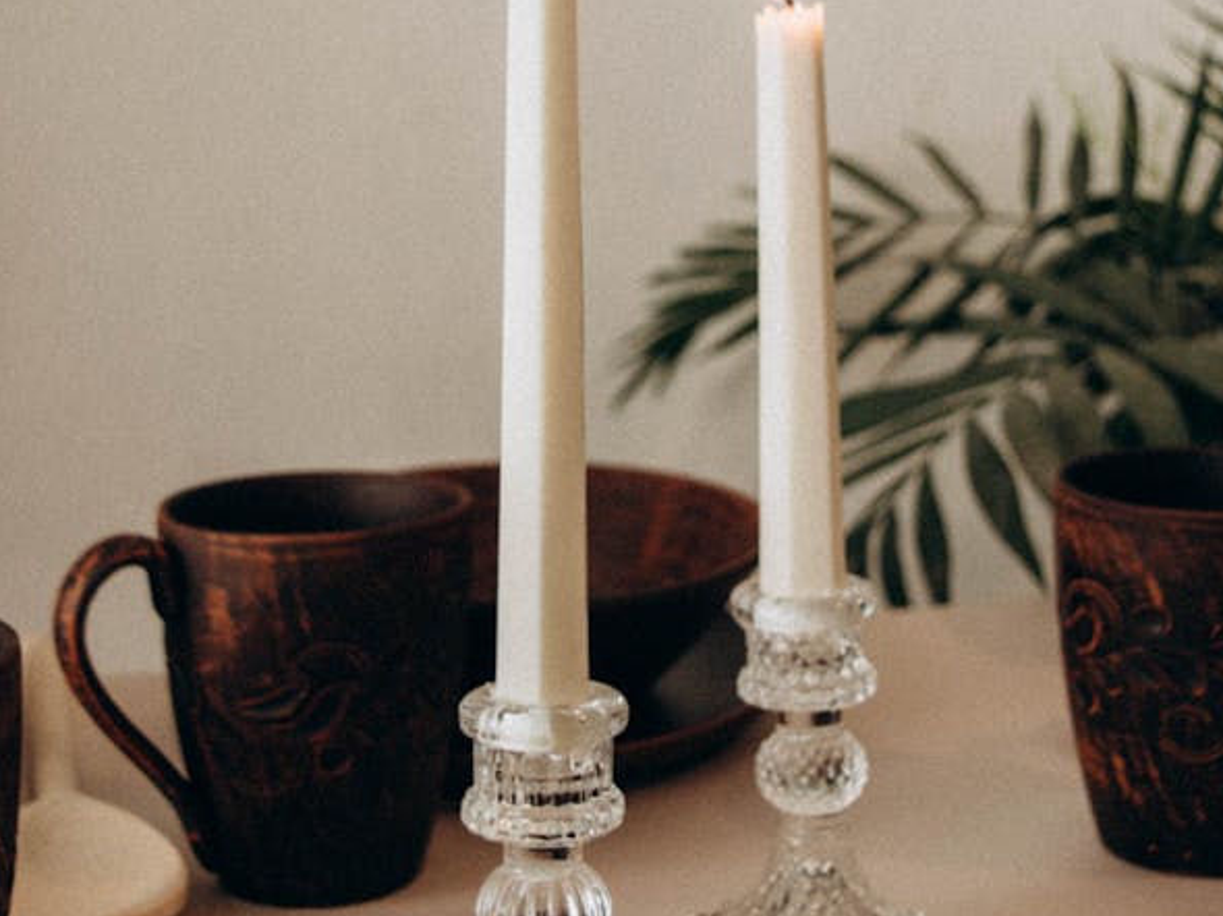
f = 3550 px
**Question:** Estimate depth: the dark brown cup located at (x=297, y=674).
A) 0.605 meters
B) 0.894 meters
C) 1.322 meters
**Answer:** B

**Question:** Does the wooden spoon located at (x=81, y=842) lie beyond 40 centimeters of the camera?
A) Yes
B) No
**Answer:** A

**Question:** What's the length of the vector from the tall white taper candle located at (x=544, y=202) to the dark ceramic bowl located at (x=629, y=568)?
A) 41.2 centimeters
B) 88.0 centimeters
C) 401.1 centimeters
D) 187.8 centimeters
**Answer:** A

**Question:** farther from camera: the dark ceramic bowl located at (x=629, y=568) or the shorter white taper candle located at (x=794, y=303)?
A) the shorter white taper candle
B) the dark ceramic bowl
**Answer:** B

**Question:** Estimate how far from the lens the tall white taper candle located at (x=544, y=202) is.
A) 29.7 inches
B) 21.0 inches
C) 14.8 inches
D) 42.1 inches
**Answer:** A

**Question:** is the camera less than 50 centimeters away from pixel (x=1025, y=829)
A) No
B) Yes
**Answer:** A

